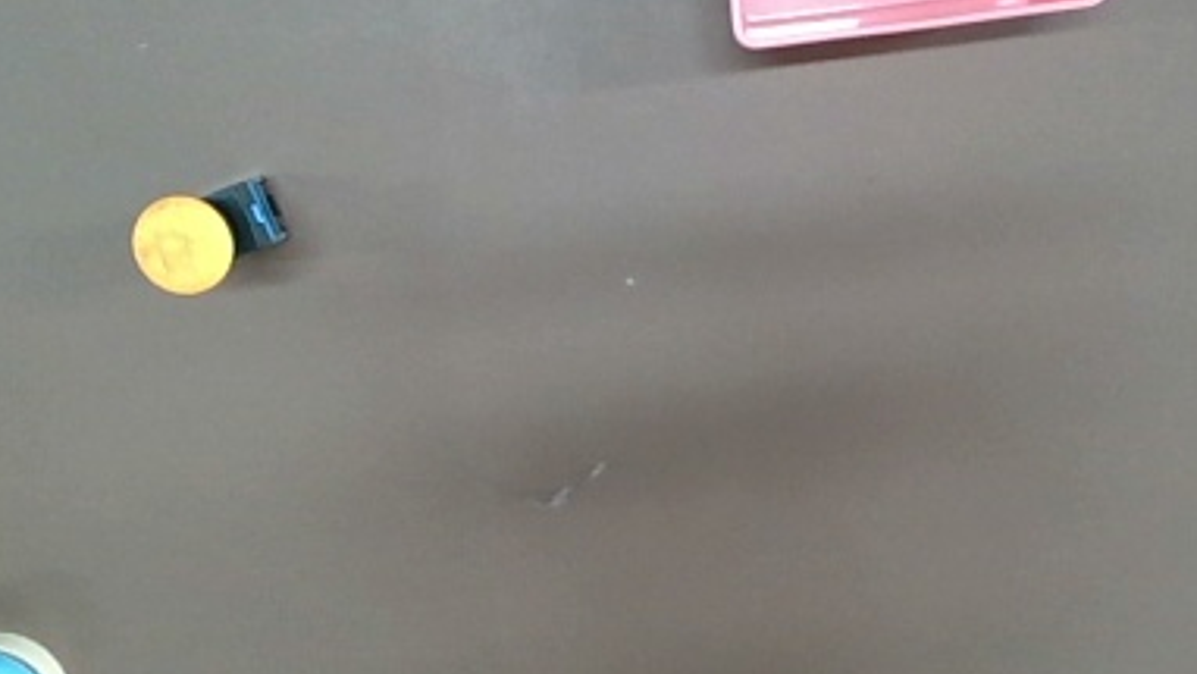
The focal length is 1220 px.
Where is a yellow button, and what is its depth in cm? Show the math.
Pixel: (183, 246)
Opposite edges: (148, 209), (218, 280)
Apparent size = √((218 − 148)² + (280 − 209)²) = 100 px
Actual size ≈ 3.8 cm
Distance = focal length × actual size / apparent size = 1220 × 3.8 / 100 = 46.4 cm
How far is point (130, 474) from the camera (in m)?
0.574
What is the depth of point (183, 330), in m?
0.557
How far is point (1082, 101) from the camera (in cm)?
53.8
